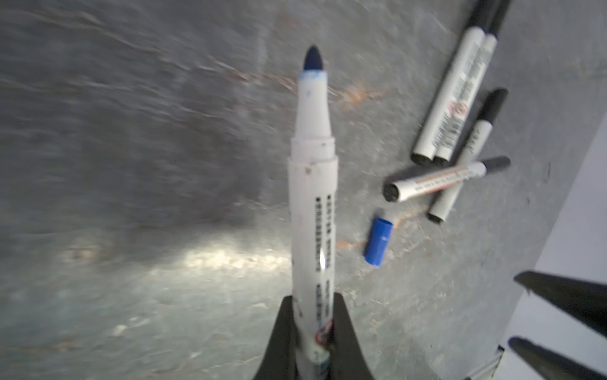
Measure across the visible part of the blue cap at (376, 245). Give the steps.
Physical size: about 3.6 cm
Edges: (371, 264), (385, 219)
Size in the image = sqrt((385 - 371)^2 + (264 - 219)^2) = 47 px
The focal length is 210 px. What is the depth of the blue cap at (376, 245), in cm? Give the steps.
Depth = focal length * physical size / size in the image = 210 * 3.6 / 47 = 16.1 cm
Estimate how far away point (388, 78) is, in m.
0.145
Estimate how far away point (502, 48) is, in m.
0.205
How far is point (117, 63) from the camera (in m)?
0.080
